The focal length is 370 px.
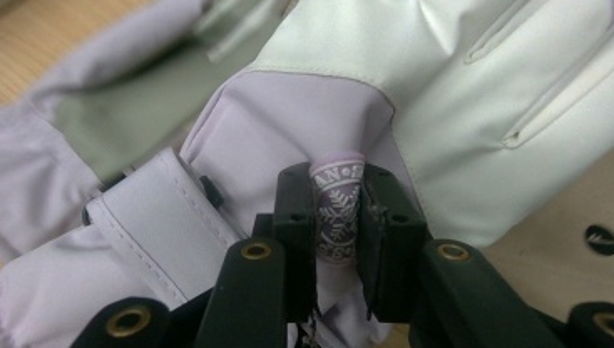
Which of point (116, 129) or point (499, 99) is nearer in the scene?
point (499, 99)

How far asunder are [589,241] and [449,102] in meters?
0.12

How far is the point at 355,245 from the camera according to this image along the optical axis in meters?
0.10

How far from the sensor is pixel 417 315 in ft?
0.25

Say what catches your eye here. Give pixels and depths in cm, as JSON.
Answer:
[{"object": "small lilac loop tag", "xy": [338, 211], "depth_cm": 9.6}]

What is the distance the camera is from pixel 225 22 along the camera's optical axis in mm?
268

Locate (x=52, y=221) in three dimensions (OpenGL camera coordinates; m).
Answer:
(-0.154, -0.029, -0.214)

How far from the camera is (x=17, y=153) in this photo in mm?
240

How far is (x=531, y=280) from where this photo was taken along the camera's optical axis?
0.569 ft

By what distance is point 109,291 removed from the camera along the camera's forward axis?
0.14m

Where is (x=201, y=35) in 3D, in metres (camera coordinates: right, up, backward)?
(-0.077, 0.101, -0.264)

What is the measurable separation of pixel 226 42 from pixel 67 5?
0.16m

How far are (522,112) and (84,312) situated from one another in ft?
0.60

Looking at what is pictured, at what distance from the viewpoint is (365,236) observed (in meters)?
0.09

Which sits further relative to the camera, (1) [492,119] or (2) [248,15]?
(2) [248,15]

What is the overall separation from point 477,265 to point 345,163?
4.3 centimetres

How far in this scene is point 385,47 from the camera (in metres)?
0.12

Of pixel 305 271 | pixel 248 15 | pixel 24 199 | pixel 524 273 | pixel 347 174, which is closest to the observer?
pixel 305 271
